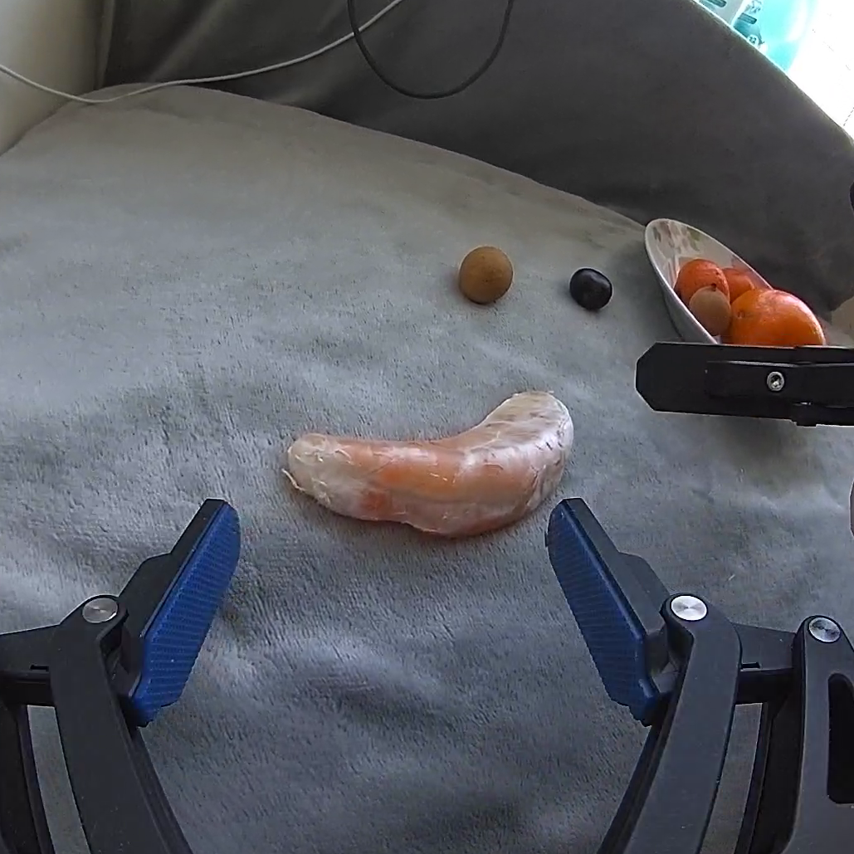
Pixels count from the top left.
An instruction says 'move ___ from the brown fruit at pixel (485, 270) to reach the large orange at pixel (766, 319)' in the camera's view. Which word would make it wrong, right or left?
left

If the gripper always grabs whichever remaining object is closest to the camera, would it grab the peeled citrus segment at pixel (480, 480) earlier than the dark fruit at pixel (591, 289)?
yes

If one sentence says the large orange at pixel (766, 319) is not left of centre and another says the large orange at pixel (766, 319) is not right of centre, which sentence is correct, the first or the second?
the first

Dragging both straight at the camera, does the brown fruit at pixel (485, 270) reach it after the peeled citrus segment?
yes

